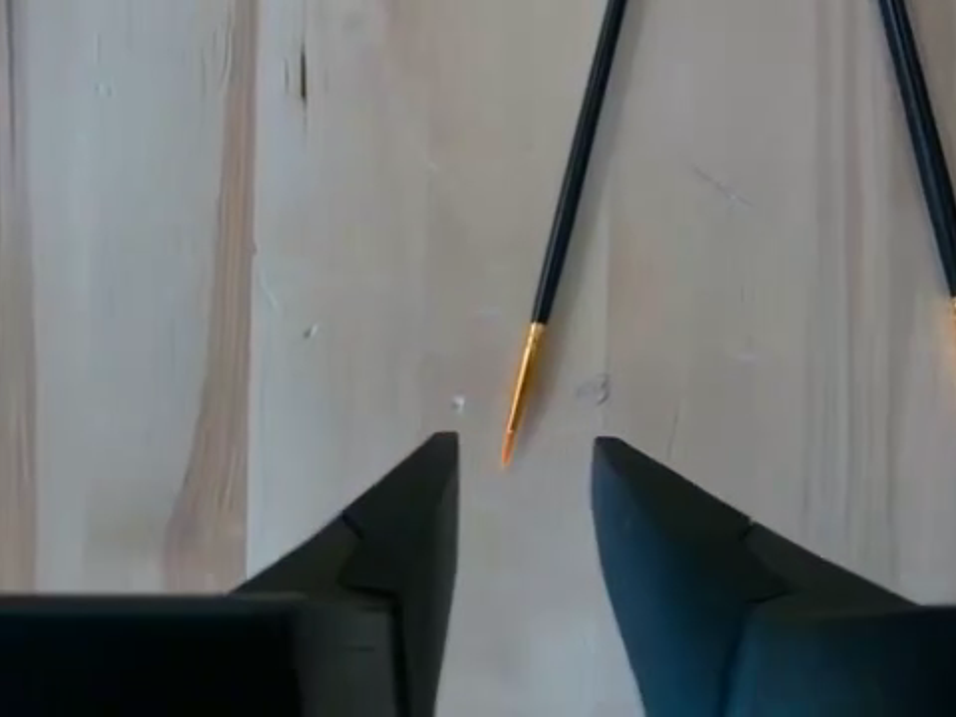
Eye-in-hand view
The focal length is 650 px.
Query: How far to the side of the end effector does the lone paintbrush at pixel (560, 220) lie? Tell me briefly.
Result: Roughly 1.0 centimetres right for the lone paintbrush at pixel (560, 220).
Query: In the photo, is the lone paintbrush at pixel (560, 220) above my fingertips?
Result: Yes.
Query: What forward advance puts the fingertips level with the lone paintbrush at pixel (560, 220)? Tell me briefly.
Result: 5.6 centimetres.
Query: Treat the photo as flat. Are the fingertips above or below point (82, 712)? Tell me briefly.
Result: In the photo, the fingertips are above point (82, 712).
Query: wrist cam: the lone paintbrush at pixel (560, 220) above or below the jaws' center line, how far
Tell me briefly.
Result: About 3.6 centimetres up.
